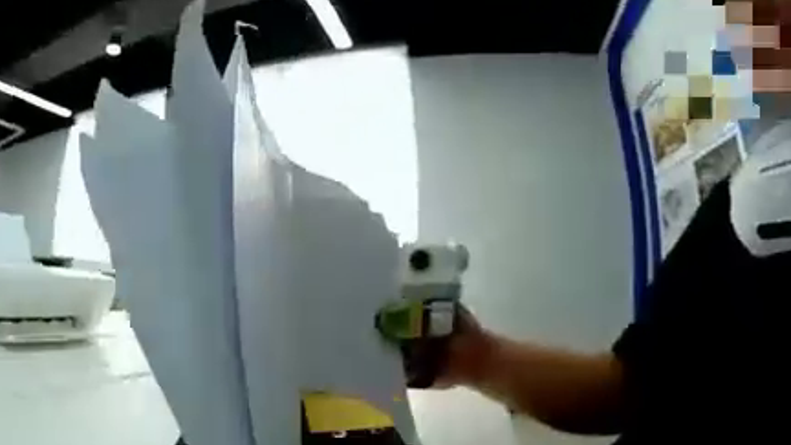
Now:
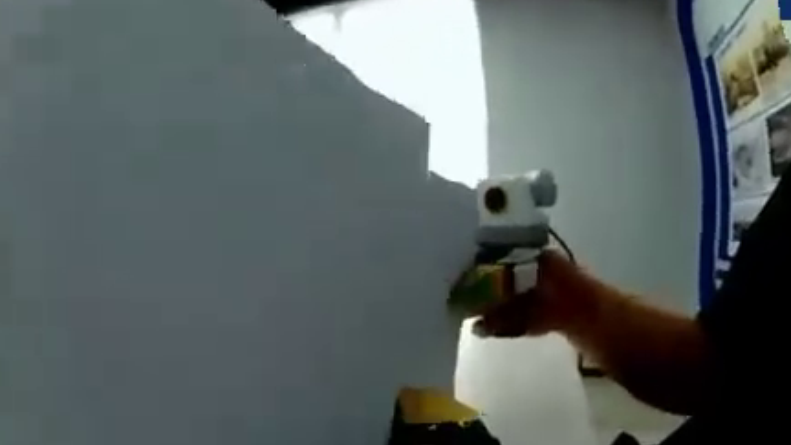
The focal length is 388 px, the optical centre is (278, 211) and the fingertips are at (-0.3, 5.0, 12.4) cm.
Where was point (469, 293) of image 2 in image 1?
[391, 320]
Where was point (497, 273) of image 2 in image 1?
[416, 313]
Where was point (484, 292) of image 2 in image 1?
[404, 323]
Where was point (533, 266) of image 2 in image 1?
[448, 315]
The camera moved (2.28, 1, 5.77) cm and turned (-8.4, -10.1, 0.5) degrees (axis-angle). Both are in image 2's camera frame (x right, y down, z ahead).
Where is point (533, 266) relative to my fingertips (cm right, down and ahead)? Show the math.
Same point in image 1: (448, 315)
Lens distortion: too large to triangulate
Depth by eye ≈ 27.0 cm
Right of the camera ≈ 21.3 cm
Down from the camera ≈ 4.6 cm
From the fingertips = (right, down, depth) − fingertips = (21.3, 4.6, 27.0) − (-0.3, 5.0, 12.4) = (21.6, -0.4, 14.6) cm
Is that point where the fingertips would close? no
